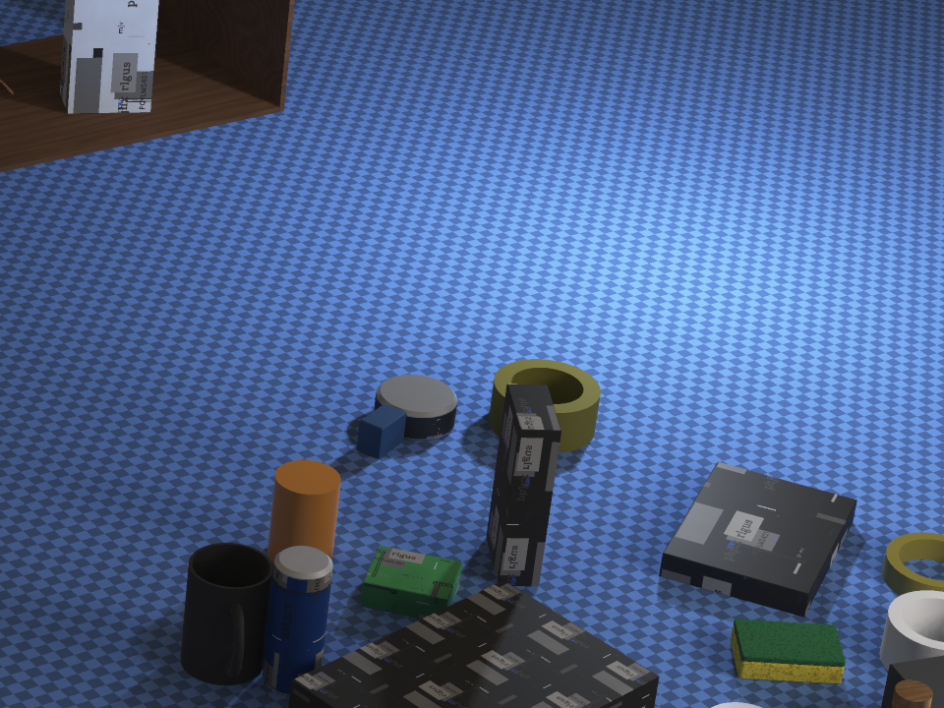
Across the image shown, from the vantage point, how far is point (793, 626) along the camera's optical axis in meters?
3.339

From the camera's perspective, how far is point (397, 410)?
3591 mm

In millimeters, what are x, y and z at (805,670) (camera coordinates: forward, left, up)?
(3297, -314, -297)

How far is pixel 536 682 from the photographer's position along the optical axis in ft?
10.385

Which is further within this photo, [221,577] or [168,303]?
[168,303]

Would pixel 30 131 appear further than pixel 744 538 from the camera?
Yes

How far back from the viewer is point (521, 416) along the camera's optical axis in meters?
3.329

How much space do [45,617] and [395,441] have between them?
1.596 feet

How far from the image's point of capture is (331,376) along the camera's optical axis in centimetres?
371.3

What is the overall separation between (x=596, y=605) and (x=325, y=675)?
352mm

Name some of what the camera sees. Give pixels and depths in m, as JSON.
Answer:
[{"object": "mug", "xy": [226, 614], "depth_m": 3.156}, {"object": "box", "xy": [523, 484], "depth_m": 3.338}]

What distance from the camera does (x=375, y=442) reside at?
3.566 metres

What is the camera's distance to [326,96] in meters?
4.318

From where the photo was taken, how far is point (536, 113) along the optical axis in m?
4.345

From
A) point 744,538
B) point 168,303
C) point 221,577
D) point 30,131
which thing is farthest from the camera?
point 30,131

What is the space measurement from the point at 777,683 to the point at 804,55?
1.482m

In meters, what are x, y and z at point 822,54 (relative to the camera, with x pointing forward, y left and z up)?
(4.605, -0.460, 0.393)

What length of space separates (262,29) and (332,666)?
51.13 inches
